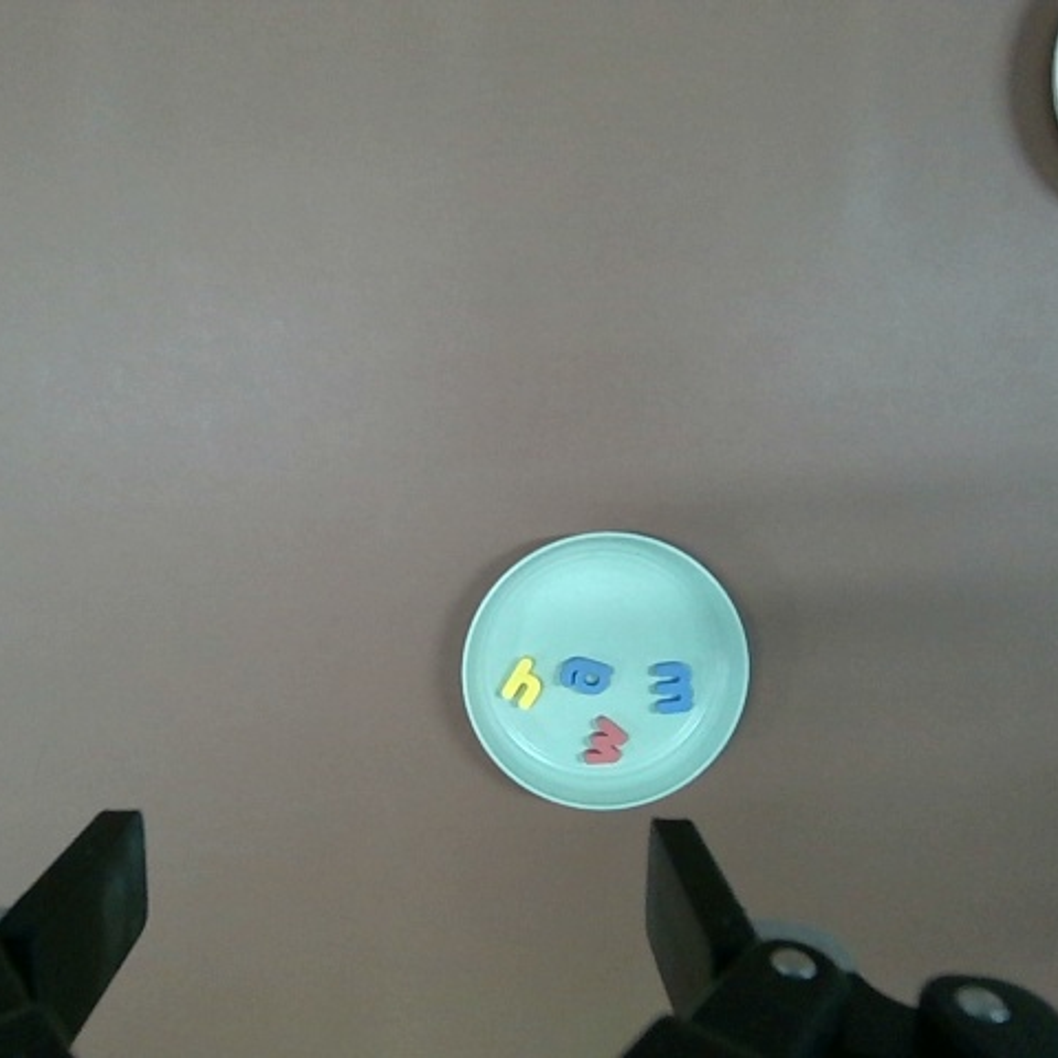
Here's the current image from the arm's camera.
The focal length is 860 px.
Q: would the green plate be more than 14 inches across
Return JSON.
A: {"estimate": false}
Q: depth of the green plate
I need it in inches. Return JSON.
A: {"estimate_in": 24.0}
